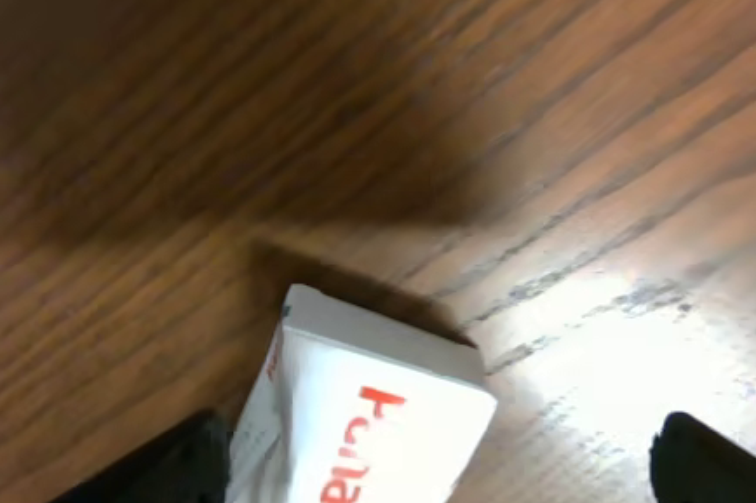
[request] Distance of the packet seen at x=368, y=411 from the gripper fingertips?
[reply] 3.6 cm
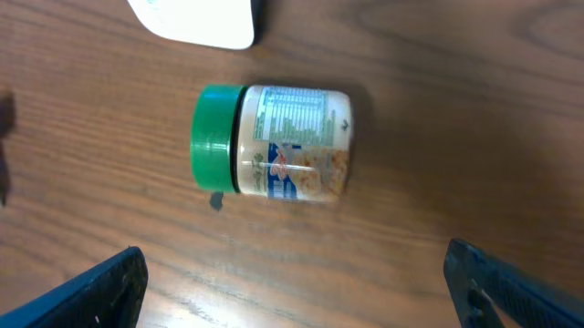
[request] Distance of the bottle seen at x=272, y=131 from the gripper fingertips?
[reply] 7.7 cm
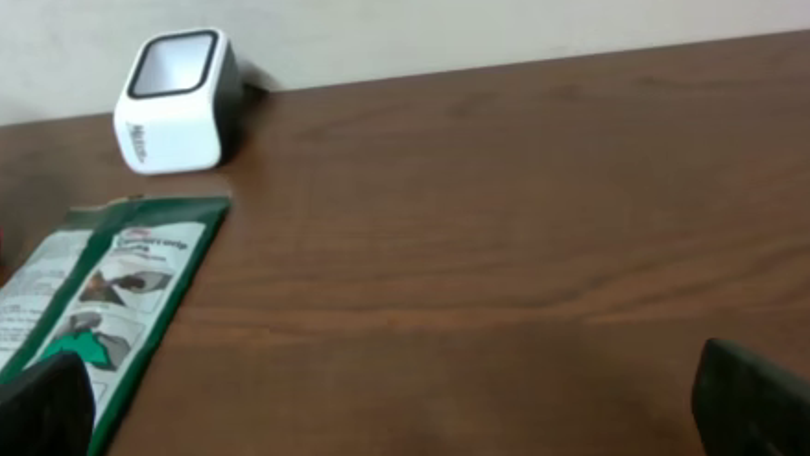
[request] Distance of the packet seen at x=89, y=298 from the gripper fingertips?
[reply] 32.0 cm
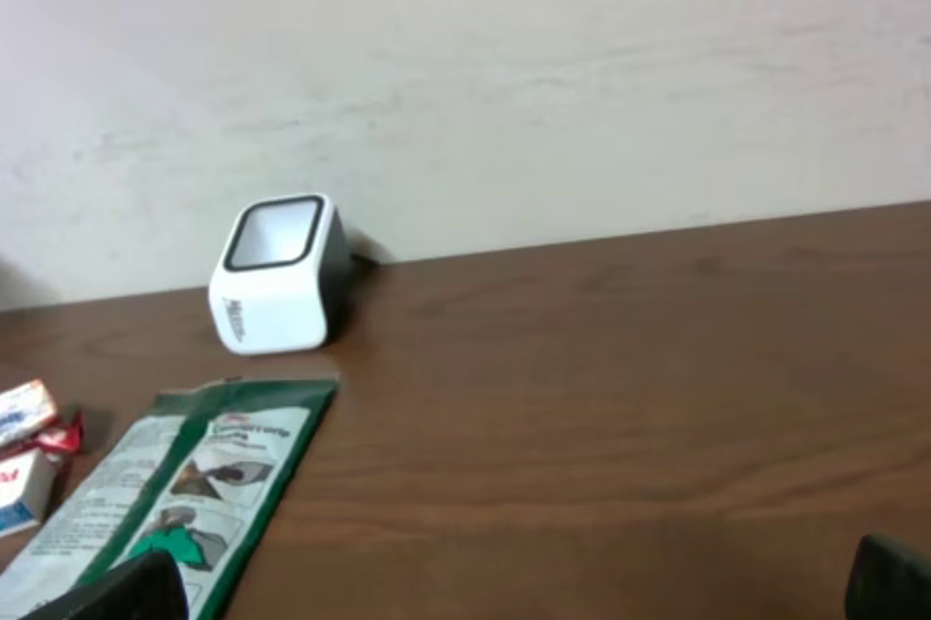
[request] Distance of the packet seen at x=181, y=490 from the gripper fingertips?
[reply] 32.1 cm
